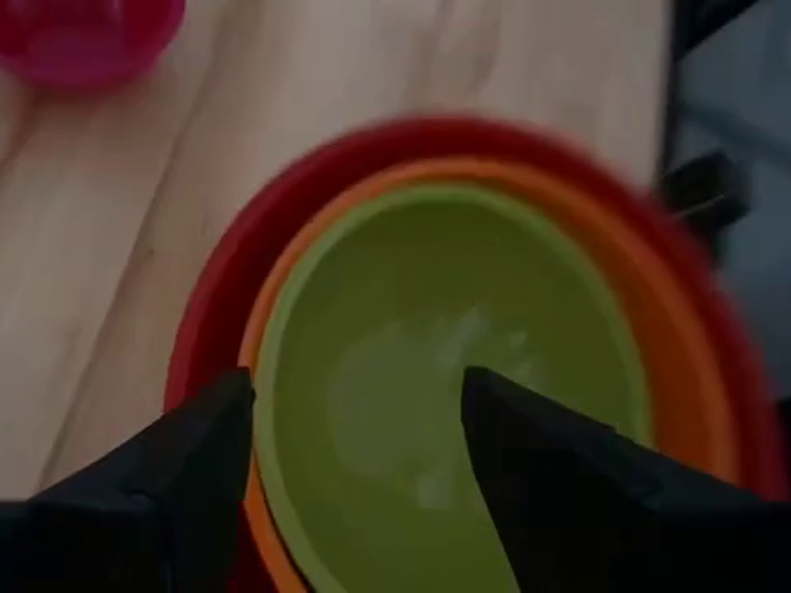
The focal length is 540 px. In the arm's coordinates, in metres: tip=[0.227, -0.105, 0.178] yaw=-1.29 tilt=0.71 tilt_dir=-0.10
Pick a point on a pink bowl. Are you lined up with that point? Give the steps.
Pink bowl: at (73, 43)
Going straight down, the gripper lands at: (235, 438)
Error right in the picture ≈ -0.101 m
Error up in the picture ≈ 0.211 m
Picture right, in the arm's axes = (cos(yaw), sin(yaw)) = (cos(-1.29), sin(-1.29)) = (0.277, -0.961)
Picture up, in the arm's axes = (-sin(yaw), cos(yaw)) = (0.961, 0.277)
Move = error right * picture right + error up * picture up = -0.101 * (0.277, -0.961) + 0.211 * (0.961, 0.277) = (0.175, 0.156) m
Target = tip + move = (0.227, -0.105) + (0.175, 0.156) = (0.402, 0.051) m
Distance to move = sqrt(0.175^2 + 0.156^2) = 0.234 m
Lined up (within 0.02 m)? 0.234 >= 0.02, so no
